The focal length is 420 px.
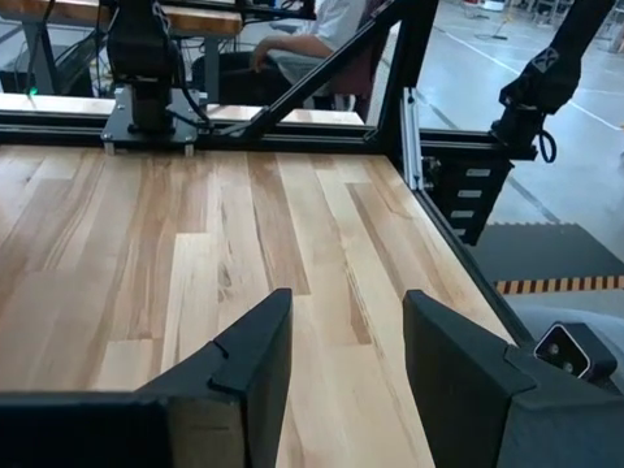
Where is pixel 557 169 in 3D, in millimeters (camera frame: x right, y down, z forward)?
(1762, -462, 2998)

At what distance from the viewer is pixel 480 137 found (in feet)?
2.513

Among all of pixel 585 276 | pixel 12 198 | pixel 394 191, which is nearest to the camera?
pixel 12 198

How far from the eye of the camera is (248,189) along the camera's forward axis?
1.854ft

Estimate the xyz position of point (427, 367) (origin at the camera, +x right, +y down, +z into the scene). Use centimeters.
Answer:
(2.4, 2.8, 8.7)

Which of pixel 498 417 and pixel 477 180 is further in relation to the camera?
pixel 477 180

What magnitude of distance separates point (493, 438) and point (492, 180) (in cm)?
76.8

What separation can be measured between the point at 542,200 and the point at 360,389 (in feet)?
8.713

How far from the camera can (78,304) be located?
0.372 m

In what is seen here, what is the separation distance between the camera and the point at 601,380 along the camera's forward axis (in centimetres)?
32.1

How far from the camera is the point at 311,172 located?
2.050 feet

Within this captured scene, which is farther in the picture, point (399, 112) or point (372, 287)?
point (399, 112)

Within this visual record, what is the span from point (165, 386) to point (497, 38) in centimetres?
620.2

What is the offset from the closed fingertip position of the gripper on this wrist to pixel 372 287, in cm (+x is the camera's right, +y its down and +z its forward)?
(5.2, 3.6, 32.8)

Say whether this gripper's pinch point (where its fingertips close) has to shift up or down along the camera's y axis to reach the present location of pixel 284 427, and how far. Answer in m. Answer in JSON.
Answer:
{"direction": "down", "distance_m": 0.120}

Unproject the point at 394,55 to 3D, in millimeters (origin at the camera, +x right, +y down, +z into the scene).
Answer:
(122, -265, 623)

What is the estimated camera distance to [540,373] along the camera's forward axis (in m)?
0.064

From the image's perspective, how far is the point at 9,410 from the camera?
35mm

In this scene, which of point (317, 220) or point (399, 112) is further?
point (399, 112)

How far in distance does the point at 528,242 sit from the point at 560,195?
764 mm

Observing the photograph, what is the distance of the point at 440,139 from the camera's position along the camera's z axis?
740mm

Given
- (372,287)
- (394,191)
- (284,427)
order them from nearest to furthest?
(284,427)
(372,287)
(394,191)

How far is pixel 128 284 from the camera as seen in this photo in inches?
15.72

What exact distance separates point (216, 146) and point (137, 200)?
174mm

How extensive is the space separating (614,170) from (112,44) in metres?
3.598

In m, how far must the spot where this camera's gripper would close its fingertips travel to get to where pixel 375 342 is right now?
0.283

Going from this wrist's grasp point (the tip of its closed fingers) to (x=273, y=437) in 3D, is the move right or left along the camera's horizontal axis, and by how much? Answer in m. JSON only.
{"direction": "left", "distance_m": 0.018}
